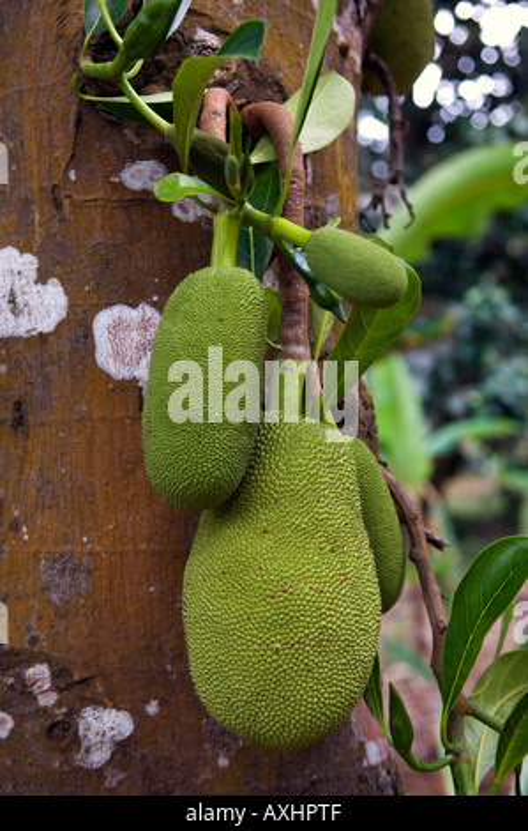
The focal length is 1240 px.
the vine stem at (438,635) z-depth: 124.8 centimetres
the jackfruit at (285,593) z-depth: 100.7 centimetres
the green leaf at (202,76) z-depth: 105.5 centimetres
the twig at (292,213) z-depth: 112.3 centimetres
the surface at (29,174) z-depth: 119.1 centimetres
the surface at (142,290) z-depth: 117.4 centimetres
